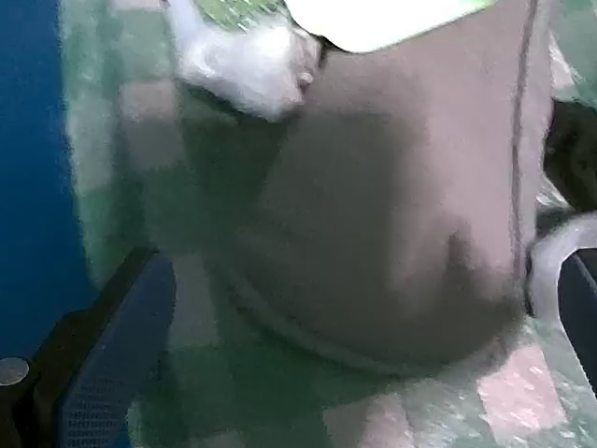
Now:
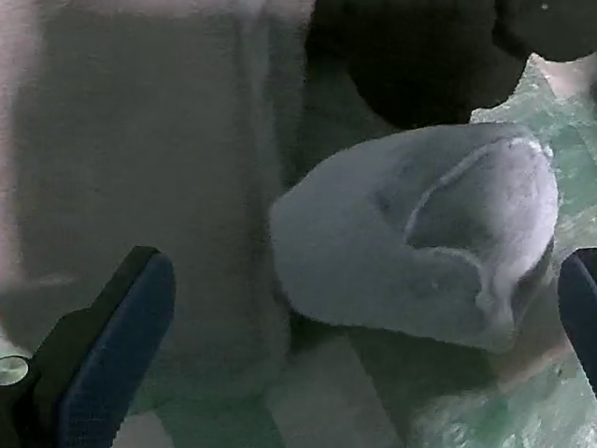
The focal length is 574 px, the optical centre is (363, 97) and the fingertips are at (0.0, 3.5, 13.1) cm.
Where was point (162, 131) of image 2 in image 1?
[471, 193]
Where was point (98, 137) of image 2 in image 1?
[433, 191]
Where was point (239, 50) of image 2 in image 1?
[516, 147]
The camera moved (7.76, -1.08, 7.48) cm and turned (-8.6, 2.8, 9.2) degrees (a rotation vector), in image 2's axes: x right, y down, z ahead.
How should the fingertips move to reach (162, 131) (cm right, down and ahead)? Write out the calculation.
In image 1: (471, 193)
Lens distortion: small
Corrected for the turn = (471, 193) rotated by (8.6, -2.8, -9.2) degrees = (448, 90)
Disparity in x = 448 - 162 = 286 px
Pixels from centre = 448 - 363 = 85 px
Depth = (focal length · move right - pixels from centre · move ahead) / disparity = (574 · 7.76 - 85 · 7.48) / 286 = (4454.24 - 635.8) / 286 = 3818.44 / 286 = 13.4 cm
Right of the camera ≈ -4.9 cm
Down from the camera ≈ 0.8 cm
Offset = (right, down, depth) - fingertips = (-4.9, 0.8, 13.4) - (0.0, 3.5, 13.1) = (-4.9, -2.7, 0.3) cm
Would the fingertips close on that exact spot? no
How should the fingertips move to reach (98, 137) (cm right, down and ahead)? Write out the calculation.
In image 1: (433, 191)
Lens distortion: significant, but it mostly cancels in the depth
Corrected for the turn = (433, 191) rotated by (8.6, -2.8, -9.2) degrees = (411, 94)
Disparity in x = 411 - 98 = 313 px
Pixels from centre = 411 - 363 = 48 px
Depth = (focal length · move right - pixels from centre · move ahead) / disparity = (574 · 7.76 - 48 · 7.48) / 313 = (4454.24 - 359.04) / 313 = 4095.2 / 313 = 13.1 cm
Right of the camera ≈ -6.6 cm
Down from the camera ≈ 1.0 cm
Offset = (right, down, depth) - fingertips = (-6.6, 1.0, 13.1) - (0.0, 3.5, 13.1) = (-6.6, -2.5, 0.0) cm
Would the fingertips close on that exact spot? no
